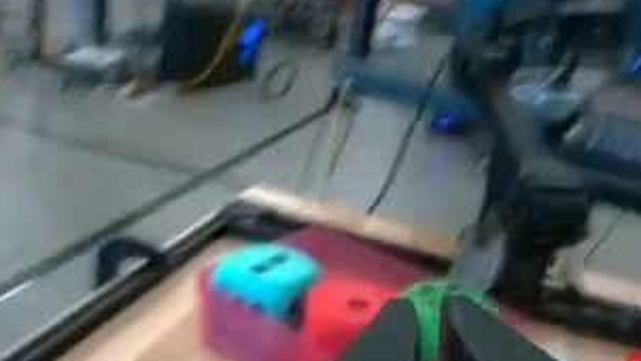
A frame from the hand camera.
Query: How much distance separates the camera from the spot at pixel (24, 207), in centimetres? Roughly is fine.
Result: 303 cm
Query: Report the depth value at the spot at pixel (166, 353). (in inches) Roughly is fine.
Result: 24 in
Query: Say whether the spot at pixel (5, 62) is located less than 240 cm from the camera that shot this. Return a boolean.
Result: false
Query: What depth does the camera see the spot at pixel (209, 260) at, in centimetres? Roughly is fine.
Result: 79 cm
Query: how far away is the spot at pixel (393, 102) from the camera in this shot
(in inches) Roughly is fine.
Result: 51 in
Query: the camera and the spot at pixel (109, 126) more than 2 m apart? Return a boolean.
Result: true
